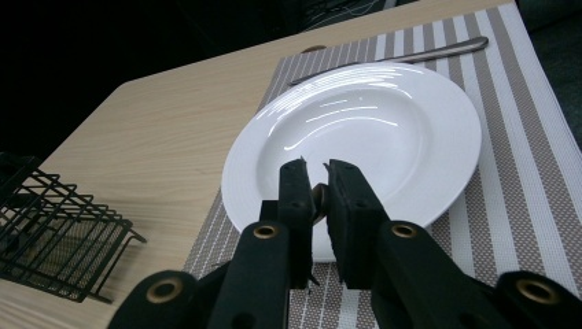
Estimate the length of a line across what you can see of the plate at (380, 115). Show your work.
Real size: about 21.1 cm
Opposite edges: (231, 149), (481, 142)
Size in the image = sqrt((481 - 231)^2 + (149 - 142)^2) = 250 px
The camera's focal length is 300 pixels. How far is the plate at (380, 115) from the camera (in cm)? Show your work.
Depth = focal length * real size / size in the image = 300 * 21.1 / 250 = 25.3 cm
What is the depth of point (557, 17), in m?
1.09
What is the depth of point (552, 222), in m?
0.18
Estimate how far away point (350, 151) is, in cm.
27.4
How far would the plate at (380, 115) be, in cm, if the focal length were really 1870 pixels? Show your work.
Depth = focal length * real size / size in the image = 1870 * 21.1 / 250 = 157.8 cm
